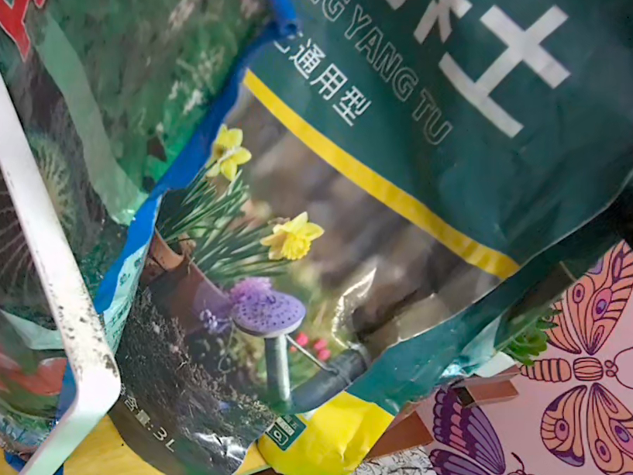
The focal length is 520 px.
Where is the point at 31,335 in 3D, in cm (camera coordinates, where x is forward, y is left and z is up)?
(16.0, 9.8, -3.1)

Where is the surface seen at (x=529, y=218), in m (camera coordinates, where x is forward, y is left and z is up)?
(0.204, -0.065, 0.005)

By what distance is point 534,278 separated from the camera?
22.7 centimetres

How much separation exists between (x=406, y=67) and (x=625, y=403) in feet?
2.410

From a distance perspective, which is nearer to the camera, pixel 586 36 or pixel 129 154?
pixel 129 154

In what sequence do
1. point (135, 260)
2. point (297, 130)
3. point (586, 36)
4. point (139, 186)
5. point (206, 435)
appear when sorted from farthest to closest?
point (206, 435) → point (297, 130) → point (586, 36) → point (135, 260) → point (139, 186)

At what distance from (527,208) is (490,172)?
0.62 inches

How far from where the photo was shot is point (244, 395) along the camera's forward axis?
0.243 meters

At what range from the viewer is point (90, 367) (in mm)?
114

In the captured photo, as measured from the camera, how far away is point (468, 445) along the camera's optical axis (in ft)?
2.985

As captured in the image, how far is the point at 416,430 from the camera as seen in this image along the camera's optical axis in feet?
2.899

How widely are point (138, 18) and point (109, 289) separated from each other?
69 mm

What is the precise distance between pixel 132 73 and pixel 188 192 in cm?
11.7

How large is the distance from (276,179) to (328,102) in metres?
0.034

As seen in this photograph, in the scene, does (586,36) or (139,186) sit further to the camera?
(586,36)

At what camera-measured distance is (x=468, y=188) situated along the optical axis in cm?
20.9

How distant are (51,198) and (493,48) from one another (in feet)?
0.470

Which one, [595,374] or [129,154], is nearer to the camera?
[129,154]

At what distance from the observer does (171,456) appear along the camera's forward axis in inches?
10.34

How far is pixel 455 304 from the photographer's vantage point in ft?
0.733

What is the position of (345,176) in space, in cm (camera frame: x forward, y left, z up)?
(22.5, -0.8, 2.2)

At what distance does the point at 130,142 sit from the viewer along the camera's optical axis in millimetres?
123

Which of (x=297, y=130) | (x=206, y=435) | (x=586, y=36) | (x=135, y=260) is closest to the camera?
(x=135, y=260)
